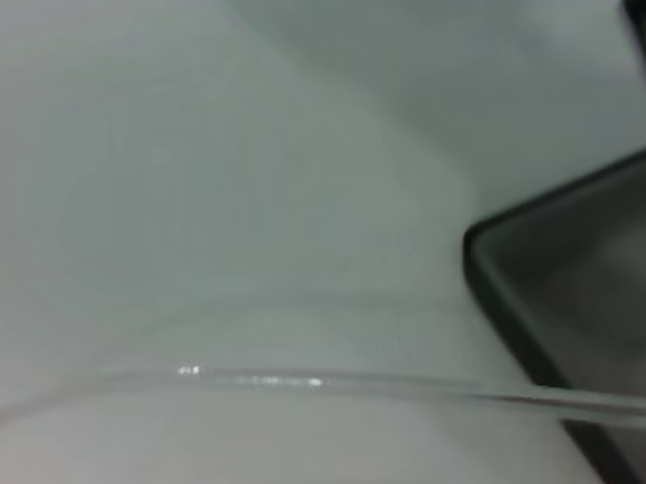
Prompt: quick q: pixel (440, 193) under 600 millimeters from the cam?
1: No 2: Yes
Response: 2: Yes

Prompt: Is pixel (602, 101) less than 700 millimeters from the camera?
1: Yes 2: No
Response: 1: Yes

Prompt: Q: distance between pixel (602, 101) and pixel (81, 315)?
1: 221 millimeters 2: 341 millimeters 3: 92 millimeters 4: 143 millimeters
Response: 4: 143 millimeters

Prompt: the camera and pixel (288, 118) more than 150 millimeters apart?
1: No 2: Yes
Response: 2: Yes

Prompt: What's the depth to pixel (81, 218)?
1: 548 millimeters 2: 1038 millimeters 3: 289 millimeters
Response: 3: 289 millimeters

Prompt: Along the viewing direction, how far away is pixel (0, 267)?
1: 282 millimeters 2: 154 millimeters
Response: 1: 282 millimeters

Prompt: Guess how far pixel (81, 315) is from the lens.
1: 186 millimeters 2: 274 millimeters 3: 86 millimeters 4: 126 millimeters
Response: 2: 274 millimeters

